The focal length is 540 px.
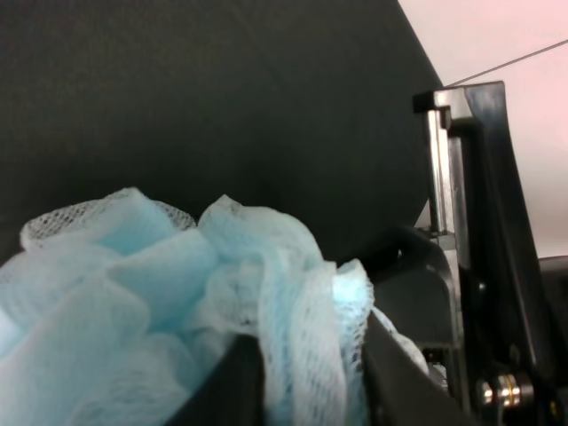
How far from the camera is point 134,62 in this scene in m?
0.376

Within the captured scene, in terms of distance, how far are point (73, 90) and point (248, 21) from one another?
0.172 m

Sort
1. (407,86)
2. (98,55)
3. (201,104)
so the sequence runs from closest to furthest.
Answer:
1. (98,55)
2. (201,104)
3. (407,86)

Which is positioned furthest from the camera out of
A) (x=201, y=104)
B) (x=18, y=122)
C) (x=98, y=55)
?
(x=201, y=104)

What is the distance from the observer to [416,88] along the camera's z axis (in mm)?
607

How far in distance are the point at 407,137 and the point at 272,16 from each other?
0.655 ft

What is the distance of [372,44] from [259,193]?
0.779 ft

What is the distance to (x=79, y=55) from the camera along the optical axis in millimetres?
351

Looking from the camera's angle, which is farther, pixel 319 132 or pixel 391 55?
pixel 391 55

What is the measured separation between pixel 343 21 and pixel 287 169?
0.184 metres

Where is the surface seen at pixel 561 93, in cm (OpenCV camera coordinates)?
(29.8, -12.5, 58.4)

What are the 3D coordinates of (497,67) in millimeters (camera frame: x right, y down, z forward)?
(240, -161, 612)

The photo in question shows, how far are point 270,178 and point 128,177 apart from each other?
0.402 feet

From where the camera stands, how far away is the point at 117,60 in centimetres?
36.7

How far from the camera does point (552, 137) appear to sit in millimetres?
630

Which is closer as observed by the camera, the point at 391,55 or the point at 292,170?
the point at 292,170

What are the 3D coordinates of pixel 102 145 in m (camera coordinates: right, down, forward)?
(-0.116, -0.041, 0.348)

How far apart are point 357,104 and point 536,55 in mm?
204

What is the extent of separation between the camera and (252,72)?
0.446m

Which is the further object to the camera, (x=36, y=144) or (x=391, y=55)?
(x=391, y=55)

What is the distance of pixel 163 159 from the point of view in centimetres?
37.6

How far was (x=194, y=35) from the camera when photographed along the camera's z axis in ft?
1.358

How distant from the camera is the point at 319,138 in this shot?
0.486 m
